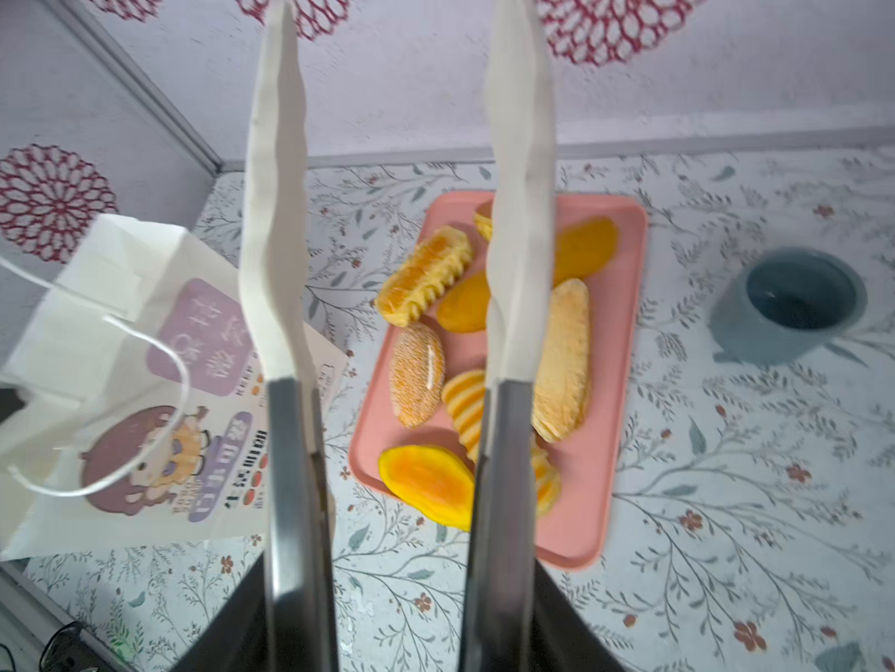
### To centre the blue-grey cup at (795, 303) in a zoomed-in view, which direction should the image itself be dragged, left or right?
Left.

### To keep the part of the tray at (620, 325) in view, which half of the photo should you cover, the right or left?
Left.

